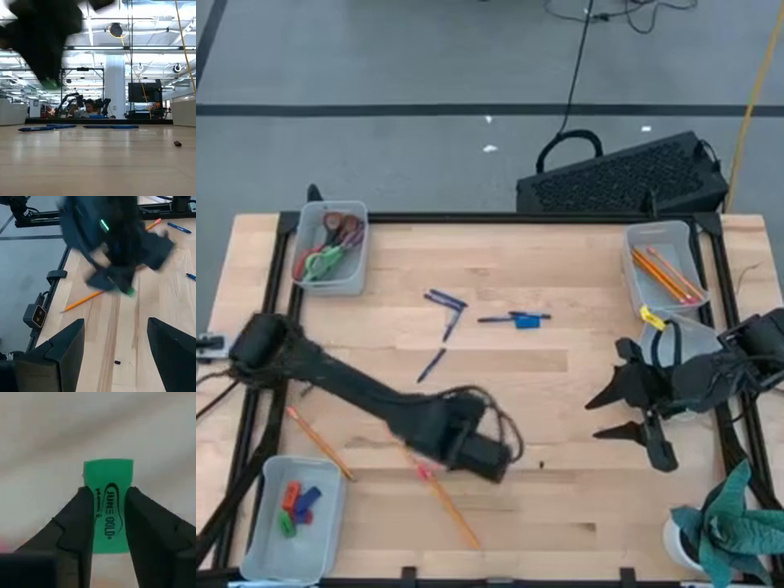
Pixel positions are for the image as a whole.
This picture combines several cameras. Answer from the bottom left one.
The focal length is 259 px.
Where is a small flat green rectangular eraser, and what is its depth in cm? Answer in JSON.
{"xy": [107, 505], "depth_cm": 10.3}
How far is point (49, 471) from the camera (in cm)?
16.2
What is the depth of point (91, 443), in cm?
16.2
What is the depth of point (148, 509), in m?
0.082
